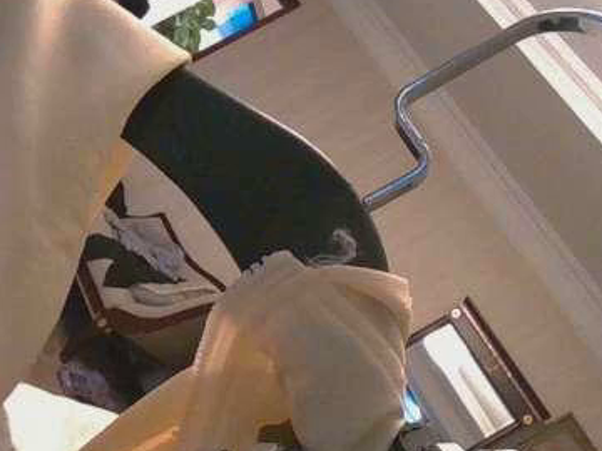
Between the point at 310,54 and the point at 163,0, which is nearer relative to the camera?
the point at 310,54

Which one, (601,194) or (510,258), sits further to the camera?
(510,258)

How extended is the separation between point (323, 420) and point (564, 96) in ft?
9.969

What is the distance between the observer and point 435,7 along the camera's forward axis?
12.131ft

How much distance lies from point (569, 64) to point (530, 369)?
1.547 m

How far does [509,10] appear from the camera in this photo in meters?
3.101

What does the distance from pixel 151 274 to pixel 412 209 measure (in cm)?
155.4

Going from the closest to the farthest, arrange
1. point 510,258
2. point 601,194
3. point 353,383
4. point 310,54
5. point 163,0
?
1. point 353,383
2. point 601,194
3. point 510,258
4. point 310,54
5. point 163,0

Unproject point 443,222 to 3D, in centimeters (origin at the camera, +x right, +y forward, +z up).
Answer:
(83.5, 383.1, 1.0)

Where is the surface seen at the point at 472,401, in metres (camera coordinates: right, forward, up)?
(0.894, 3.326, -0.920)

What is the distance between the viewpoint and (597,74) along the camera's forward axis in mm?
2848

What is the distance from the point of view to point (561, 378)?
11.017 feet

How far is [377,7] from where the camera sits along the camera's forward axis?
14.911 feet

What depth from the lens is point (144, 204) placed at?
4196mm

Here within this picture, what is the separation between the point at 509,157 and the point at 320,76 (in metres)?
1.378

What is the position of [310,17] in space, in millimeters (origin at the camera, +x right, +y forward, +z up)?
(66, 4635, 1418)

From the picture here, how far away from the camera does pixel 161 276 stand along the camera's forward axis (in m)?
3.355

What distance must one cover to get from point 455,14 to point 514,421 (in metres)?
2.144

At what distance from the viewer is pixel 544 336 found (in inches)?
136.39

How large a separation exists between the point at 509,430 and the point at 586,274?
975 mm

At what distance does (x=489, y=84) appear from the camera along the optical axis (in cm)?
355.9

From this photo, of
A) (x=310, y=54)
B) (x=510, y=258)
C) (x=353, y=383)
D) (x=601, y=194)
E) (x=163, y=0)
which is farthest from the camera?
(x=163, y=0)

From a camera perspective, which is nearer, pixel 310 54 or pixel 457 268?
pixel 457 268
